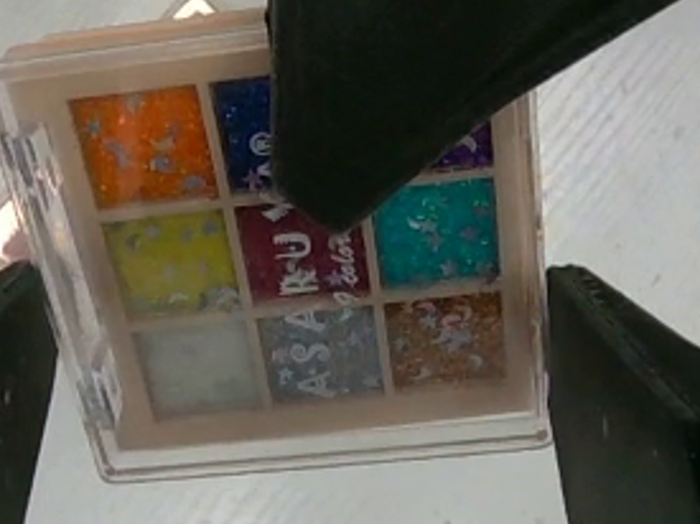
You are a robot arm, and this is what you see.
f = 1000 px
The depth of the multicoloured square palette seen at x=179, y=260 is 14.0 cm.
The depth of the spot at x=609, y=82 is 32.6 cm.
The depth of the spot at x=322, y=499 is 33.3 cm.
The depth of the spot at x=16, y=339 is 12.9 cm.
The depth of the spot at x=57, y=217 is 13.7 cm.
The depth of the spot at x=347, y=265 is 14.1 cm.
